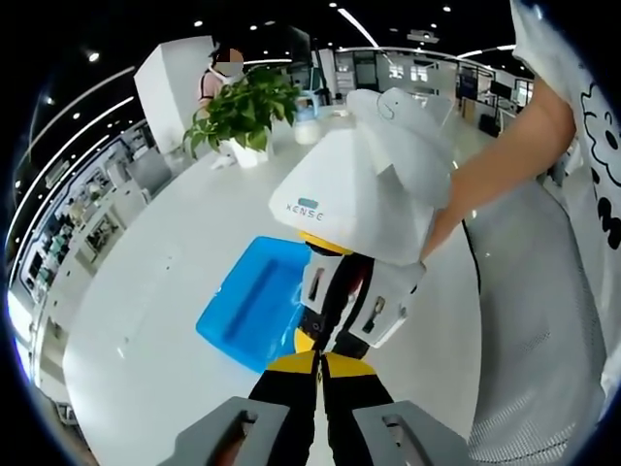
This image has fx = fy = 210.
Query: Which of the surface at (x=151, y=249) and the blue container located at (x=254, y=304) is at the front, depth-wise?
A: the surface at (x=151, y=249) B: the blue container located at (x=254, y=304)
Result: B
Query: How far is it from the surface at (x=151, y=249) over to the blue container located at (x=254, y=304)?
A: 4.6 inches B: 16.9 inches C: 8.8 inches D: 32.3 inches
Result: B
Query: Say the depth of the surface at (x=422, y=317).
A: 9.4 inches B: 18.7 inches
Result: A
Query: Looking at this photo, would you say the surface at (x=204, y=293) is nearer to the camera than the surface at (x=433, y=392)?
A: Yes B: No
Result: B
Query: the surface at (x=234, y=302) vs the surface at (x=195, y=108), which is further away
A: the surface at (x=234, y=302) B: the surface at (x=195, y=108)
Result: B
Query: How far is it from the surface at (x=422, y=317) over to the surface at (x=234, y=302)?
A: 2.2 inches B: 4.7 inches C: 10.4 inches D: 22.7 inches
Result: C
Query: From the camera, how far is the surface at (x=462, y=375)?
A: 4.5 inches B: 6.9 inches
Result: B
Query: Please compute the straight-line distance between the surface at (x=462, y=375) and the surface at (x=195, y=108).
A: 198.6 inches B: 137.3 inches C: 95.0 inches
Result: B
